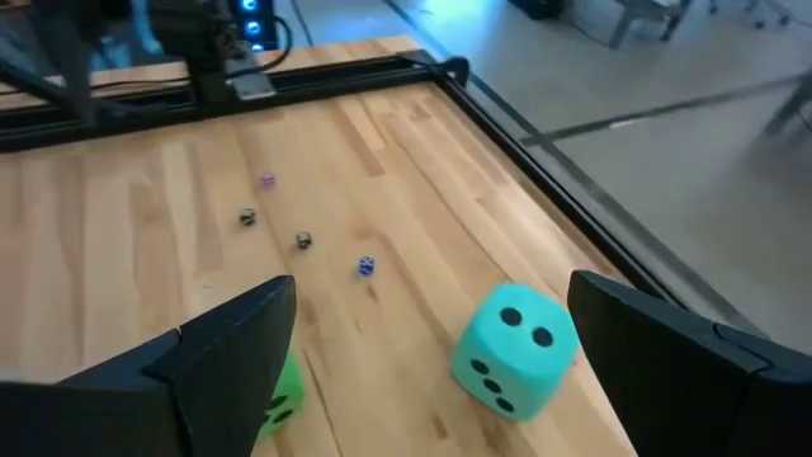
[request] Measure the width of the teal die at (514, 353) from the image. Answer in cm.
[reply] Probably around 7.7 centimeters.
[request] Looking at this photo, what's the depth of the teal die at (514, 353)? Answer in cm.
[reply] Its depth is about 31.2 centimeters.
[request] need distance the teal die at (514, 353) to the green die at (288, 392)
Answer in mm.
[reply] Around 169 millimeters, point to point.
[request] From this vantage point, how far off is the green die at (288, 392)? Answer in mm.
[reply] Estimated at 295 millimeters.
